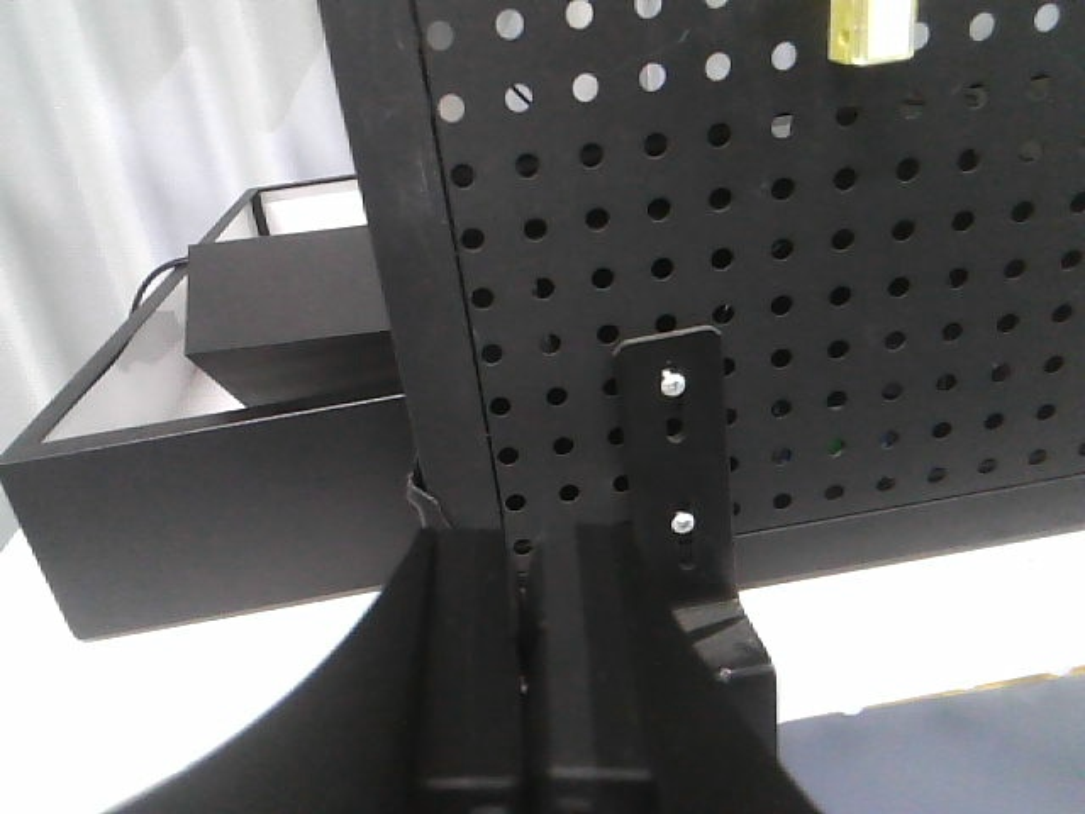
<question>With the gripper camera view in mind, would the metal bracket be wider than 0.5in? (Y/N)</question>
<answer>Y</answer>
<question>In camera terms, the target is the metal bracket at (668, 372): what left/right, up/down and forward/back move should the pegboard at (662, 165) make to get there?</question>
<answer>0.2in to the right; 2.0in down; 0.8in forward</answer>
